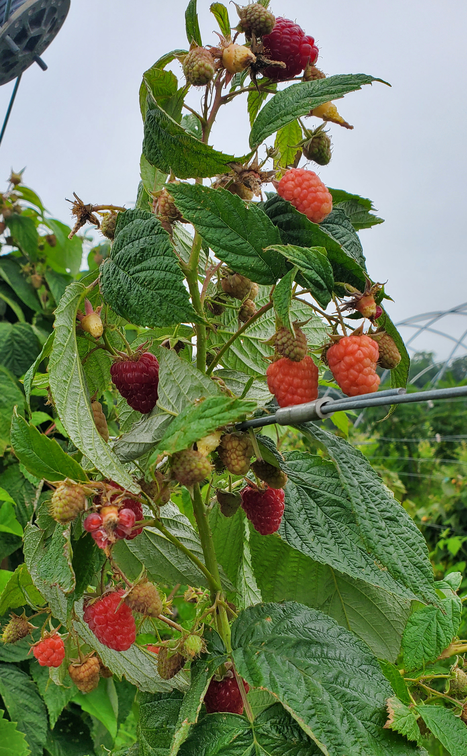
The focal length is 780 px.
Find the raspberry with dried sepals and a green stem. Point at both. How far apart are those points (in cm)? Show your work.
Raspberry with dried sepals: at (138, 380), depth ≈ 30.5 cm
Green stem: at (210, 562), depth ≈ 33.5 cm
Gap across the image ≈ 8.3 cm
Depth gap = 33.5 − 30.5 = 3.0 cm
Total distance = √(gap across the image² + depth gap²) = √(8.3² + 3.0²) = 8.8 cm
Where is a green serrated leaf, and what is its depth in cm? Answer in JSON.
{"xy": [79, 392], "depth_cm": 29.7}
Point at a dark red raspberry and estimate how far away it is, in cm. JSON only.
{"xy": [288, 49], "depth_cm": 30.9}
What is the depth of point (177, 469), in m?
0.263
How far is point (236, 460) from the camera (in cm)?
28.6
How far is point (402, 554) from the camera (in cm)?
27.8
